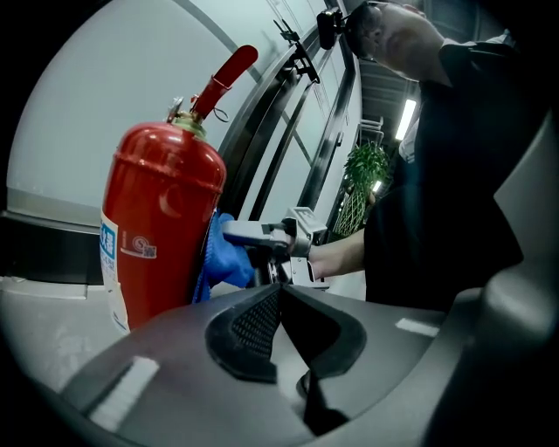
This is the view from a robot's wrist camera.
Q: i need the depth for the spot at pixel 208,122
In cm, please.
A: 33.1 cm
Q: Roughly how far is the spot at pixel 293,238 from the spot at pixel 279,235 in the actual scene in cm?
A: 2.7 cm
Q: What's the camera depth reading for the spot at pixel 279,235 in cm?
A: 20.0 cm
Q: How far away from the viewer does the spot at pixel 244,107 sit in cm?
A: 34.0 cm
